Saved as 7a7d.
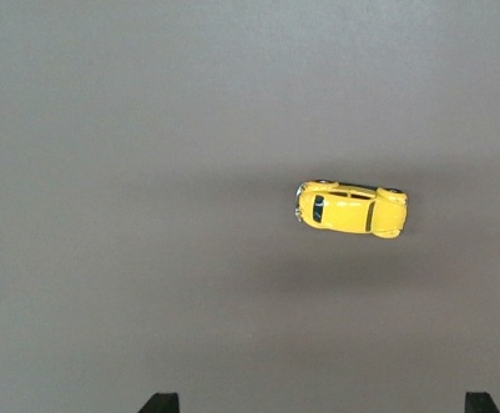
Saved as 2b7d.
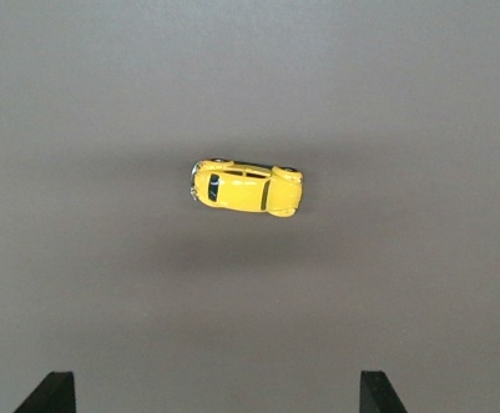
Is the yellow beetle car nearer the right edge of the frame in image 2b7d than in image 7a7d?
no
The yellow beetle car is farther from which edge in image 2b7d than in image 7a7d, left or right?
right
